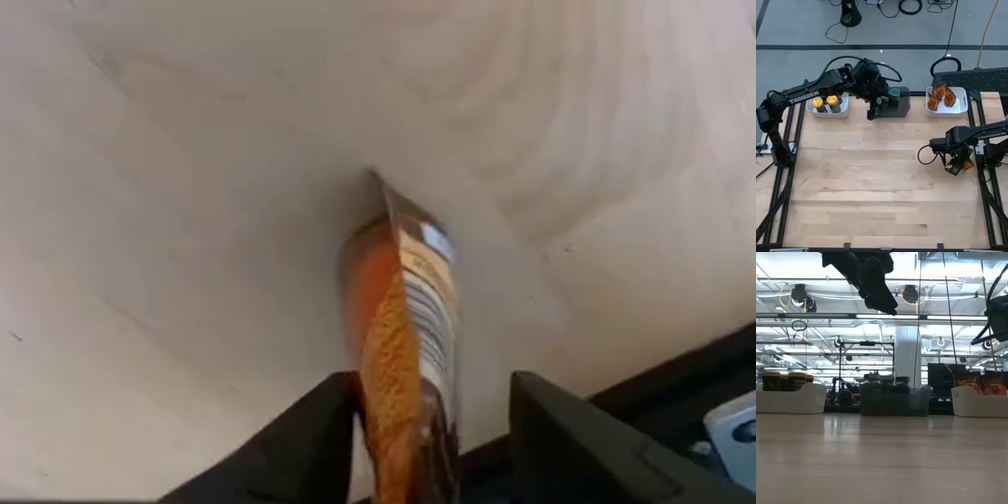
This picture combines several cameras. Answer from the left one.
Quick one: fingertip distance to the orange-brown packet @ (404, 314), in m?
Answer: The distance separating the orange-brown packet @ (404, 314) from the fingertips is 0.022 m.
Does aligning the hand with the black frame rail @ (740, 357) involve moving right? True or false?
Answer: true
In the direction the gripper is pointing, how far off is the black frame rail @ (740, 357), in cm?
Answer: In the pointing direction, the distance still to close between the jaws and the black frame rail @ (740, 357) is 4.2 cm.
